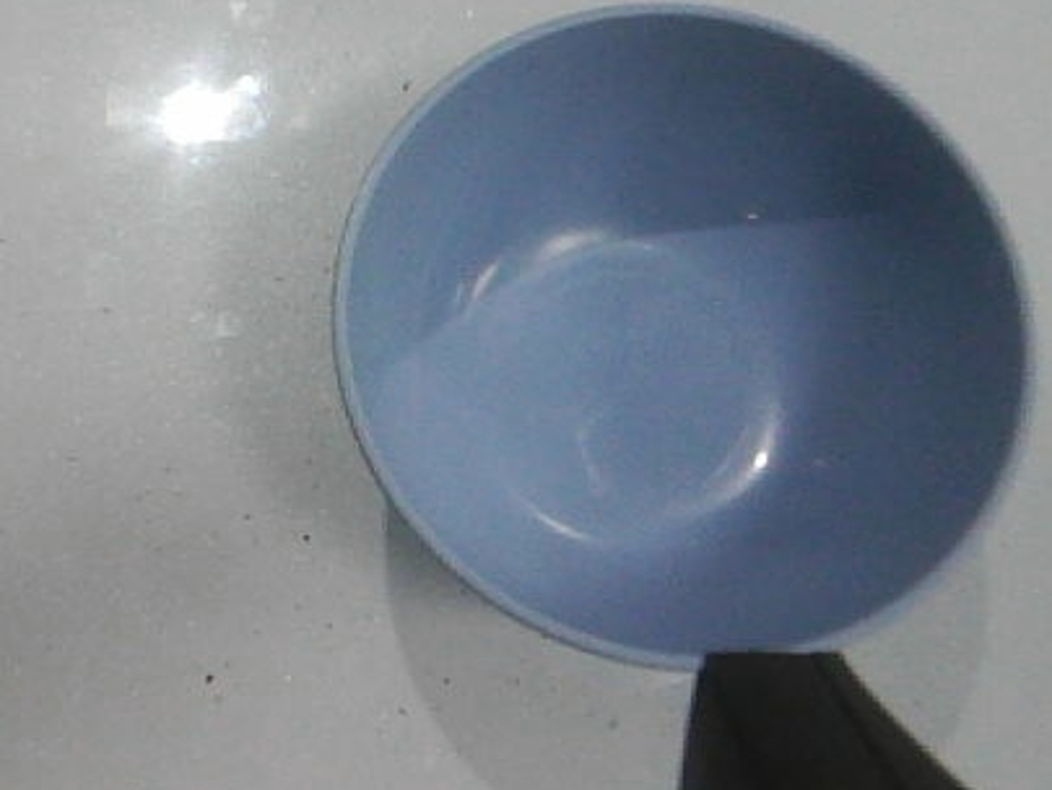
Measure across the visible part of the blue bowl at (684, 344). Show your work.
True size ≈ 13.4 cm
Edges: (436, 91), (923, 578)
Size in pixels = √((923 - 436)² + (578 - 91)²) = 689 px
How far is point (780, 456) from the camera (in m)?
0.29
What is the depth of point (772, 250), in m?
0.29
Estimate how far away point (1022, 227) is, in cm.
31.0
